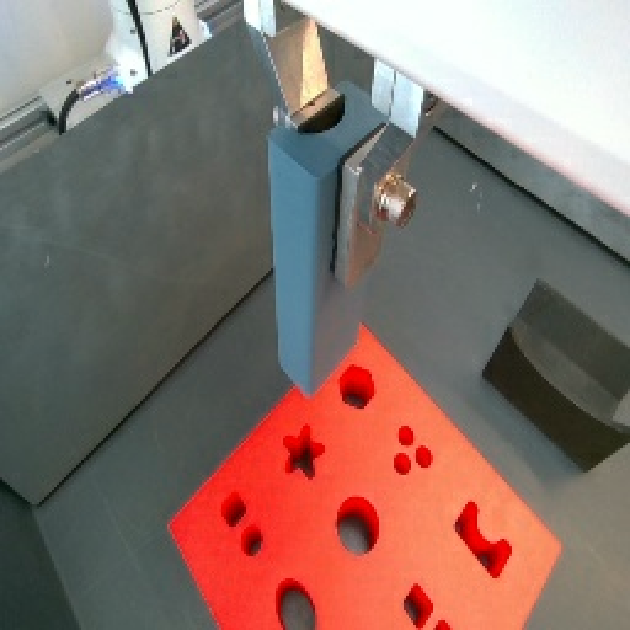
(1) Camera-to-surface at <57, 183> range, in cm?
Solution: Around 27.7 cm.
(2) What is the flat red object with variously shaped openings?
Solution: It is a board with shaped holes for fitting pieces into.
(3) How far from the camera would you say the red board @ <259, 481> is, in cm?
Solution: Around 33.5 cm.
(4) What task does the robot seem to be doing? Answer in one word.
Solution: Insertion
(5) What's the 3D distance the surface at <60, 596> to the surface at <102, 515>, in cm?
Solution: Around 5.7 cm.
(6) The red board @ <259, 481> from the surface at <57, 183>, distance, in cm?
Solution: Around 23.5 cm.
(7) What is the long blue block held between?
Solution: It is held between the metal fingers of the gripper.
